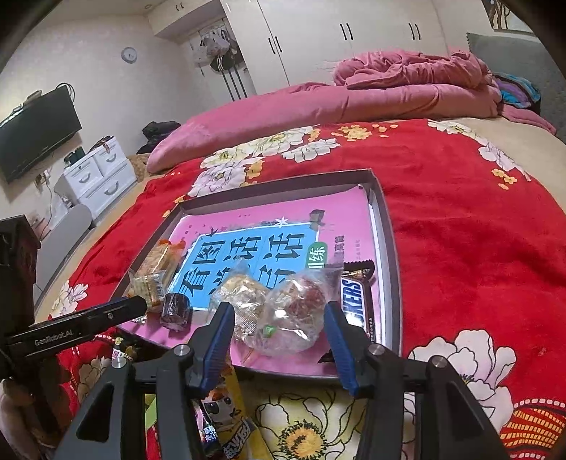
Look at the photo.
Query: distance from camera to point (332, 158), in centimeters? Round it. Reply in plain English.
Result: It's roughly 33 cm from the lens.
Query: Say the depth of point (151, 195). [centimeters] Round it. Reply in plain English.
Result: It's about 52 cm away.
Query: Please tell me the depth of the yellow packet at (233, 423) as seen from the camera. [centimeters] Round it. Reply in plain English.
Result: It's 8 cm away.
